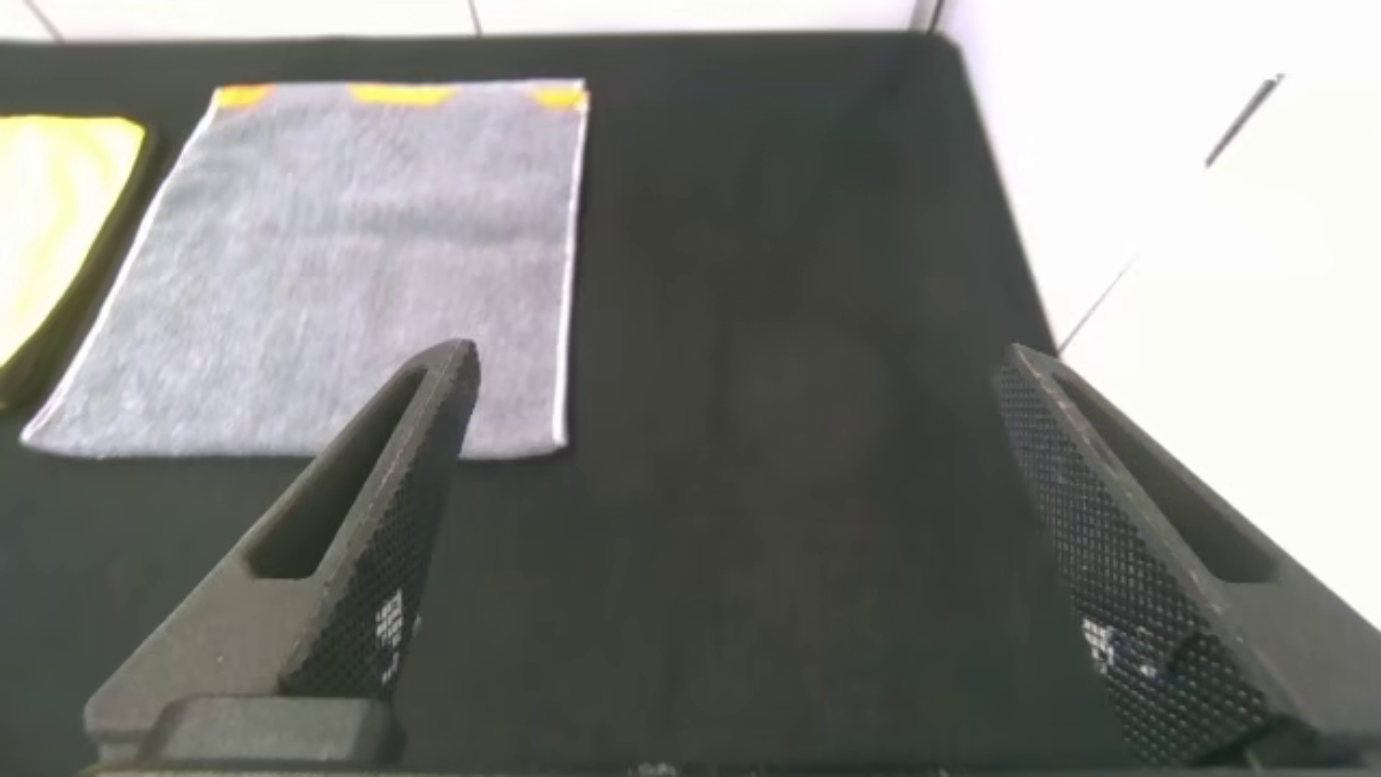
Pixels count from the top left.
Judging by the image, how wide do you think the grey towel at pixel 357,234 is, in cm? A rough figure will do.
32 centimeters

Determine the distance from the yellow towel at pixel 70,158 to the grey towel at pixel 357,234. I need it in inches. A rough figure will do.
11 inches

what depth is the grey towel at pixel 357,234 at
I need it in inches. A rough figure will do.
20 inches

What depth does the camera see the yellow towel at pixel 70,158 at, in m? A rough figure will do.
0.56 meters

